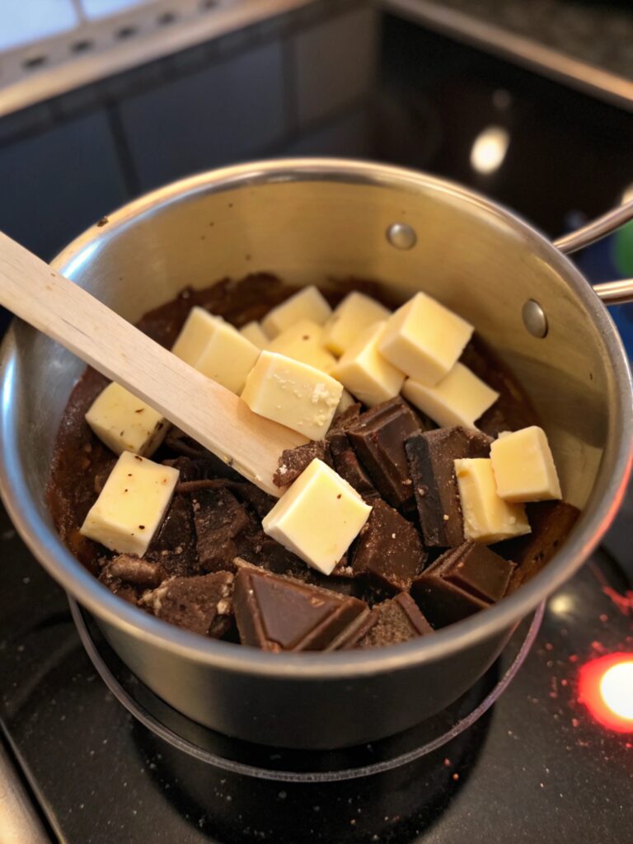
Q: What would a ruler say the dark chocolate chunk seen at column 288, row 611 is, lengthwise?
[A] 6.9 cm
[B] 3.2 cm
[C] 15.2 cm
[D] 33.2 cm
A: [B] 3.2 cm
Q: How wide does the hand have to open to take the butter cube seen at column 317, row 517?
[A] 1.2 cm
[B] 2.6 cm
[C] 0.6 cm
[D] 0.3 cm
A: [B] 2.6 cm
